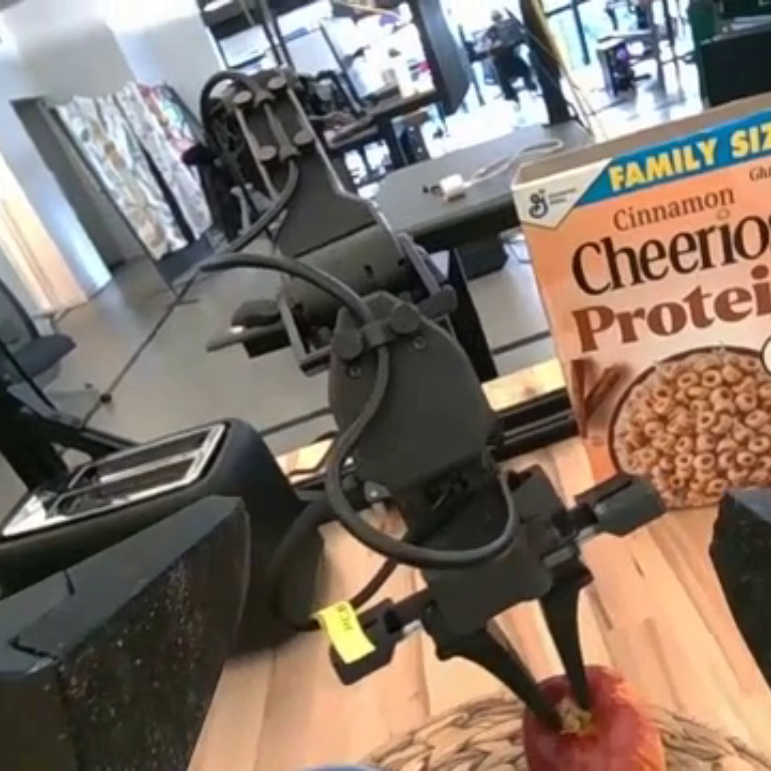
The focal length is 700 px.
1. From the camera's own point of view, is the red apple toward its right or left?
right
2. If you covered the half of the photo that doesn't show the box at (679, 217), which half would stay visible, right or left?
right
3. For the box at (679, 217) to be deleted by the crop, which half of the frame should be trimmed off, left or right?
right
